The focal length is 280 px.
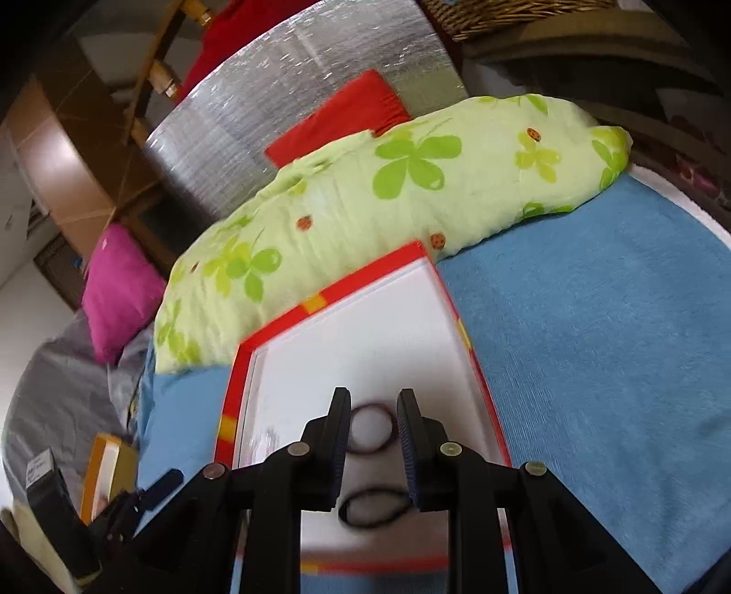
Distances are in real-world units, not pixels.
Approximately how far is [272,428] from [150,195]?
1.00 m

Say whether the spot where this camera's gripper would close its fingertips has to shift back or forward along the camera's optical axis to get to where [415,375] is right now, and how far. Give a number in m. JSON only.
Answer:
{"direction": "forward", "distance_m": 0.085}

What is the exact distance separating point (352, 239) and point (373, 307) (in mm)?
73

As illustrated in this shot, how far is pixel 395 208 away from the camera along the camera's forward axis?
0.838 ft

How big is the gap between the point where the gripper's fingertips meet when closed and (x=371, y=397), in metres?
0.10

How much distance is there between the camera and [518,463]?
0.465 feet

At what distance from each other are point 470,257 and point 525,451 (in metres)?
0.20

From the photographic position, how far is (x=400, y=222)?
0.855 feet

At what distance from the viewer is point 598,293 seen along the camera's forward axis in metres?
0.18

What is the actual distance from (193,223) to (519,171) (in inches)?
42.14

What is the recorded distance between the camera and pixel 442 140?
0.785 ft

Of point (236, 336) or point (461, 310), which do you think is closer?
point (461, 310)

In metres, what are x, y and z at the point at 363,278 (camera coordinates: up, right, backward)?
(0.047, -0.007, -0.300)

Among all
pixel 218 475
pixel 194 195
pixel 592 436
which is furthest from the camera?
pixel 194 195

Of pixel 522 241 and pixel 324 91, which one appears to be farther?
pixel 324 91

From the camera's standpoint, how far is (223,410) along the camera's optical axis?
281 millimetres

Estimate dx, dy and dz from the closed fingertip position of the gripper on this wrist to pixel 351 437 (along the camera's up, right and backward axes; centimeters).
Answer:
(-5.4, -1.6, -7.8)

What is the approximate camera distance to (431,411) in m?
0.19

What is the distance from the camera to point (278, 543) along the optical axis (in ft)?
0.14

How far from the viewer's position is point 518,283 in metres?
0.23

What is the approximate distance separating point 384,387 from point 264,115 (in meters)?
0.87

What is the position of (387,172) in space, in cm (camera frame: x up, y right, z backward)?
(15.1, 1.7, -25.3)

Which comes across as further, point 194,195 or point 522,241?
point 194,195

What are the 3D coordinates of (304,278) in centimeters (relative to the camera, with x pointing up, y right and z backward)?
(4.9, -7.5, -30.9)

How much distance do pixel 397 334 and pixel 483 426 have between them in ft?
0.38

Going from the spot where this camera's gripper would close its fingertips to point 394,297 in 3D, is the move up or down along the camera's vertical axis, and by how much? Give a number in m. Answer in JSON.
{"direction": "up", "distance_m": 0.062}

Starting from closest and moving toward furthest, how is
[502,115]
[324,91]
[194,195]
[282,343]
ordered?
[502,115]
[282,343]
[324,91]
[194,195]
